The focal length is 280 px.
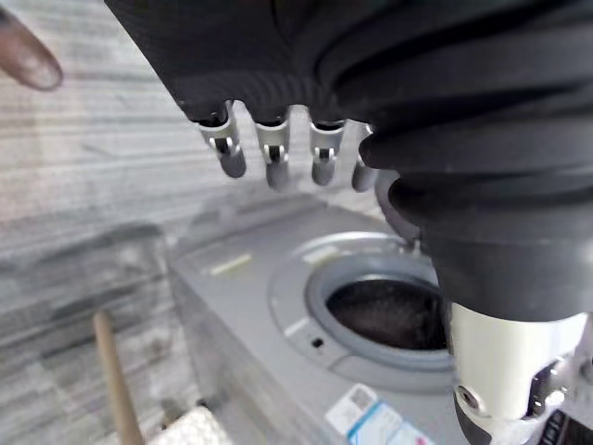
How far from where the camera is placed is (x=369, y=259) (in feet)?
2.139

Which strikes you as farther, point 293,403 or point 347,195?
point 347,195

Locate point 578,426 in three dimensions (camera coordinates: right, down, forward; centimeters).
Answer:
(27.6, 19.7, 27.8)

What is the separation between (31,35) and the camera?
41.6cm

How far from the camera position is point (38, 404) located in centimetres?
56.4

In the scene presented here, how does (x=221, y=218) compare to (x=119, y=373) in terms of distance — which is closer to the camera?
(x=119, y=373)

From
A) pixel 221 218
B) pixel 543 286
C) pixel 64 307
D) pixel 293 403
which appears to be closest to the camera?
pixel 543 286

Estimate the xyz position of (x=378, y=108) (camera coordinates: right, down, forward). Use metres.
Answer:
(0.017, -0.028, 0.063)

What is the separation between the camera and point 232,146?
0.146 meters

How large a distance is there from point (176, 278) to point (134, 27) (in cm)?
61.9

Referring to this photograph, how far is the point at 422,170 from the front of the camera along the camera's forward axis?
0.206 feet

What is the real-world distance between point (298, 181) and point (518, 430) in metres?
0.813

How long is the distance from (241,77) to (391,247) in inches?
25.14

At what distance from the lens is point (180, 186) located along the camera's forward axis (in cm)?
63.3

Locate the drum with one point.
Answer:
(389, 316)

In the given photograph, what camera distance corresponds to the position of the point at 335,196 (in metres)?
1.003

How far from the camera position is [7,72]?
16.18 inches

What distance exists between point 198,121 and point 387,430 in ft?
1.102
